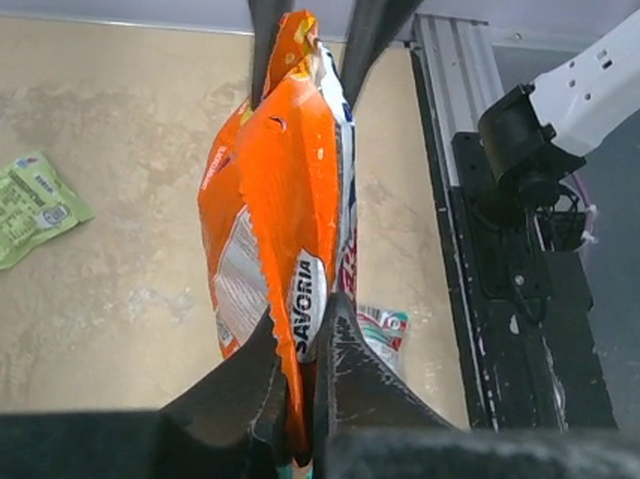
How far from the camera would you say point (176, 295) is?
52.2 centimeters
Estimate depth: point (564, 319).
54.7 centimeters
Is point (471, 214) nearer the camera than point (633, 107), or is it the reverse?
point (633, 107)
